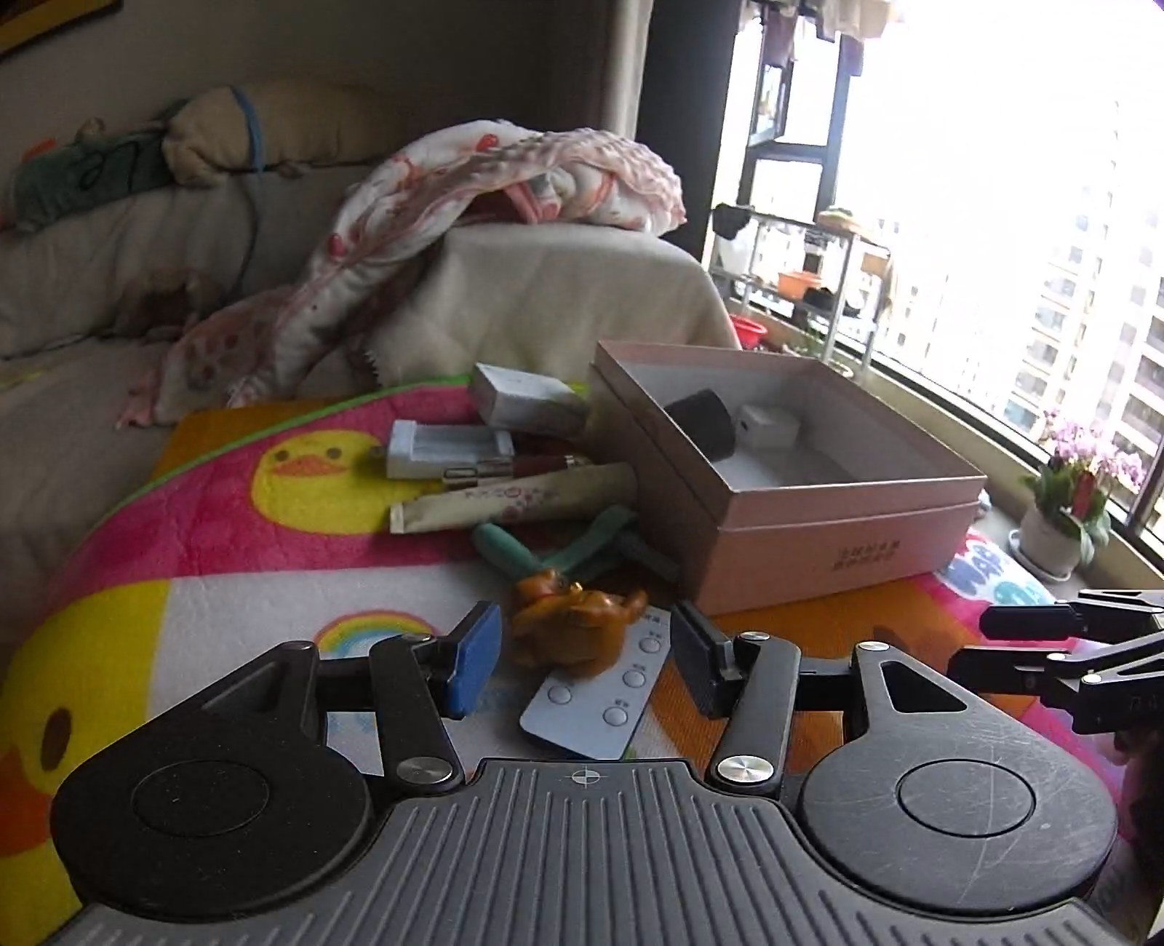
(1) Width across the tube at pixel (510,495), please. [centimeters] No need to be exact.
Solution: 2 centimeters
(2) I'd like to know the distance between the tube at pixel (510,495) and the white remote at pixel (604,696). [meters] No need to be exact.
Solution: 0.12 meters
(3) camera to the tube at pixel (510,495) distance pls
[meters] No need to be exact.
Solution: 0.27 meters
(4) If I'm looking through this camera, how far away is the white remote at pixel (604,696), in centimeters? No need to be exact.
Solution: 19 centimeters
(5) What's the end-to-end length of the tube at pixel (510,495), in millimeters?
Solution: 131 millimeters
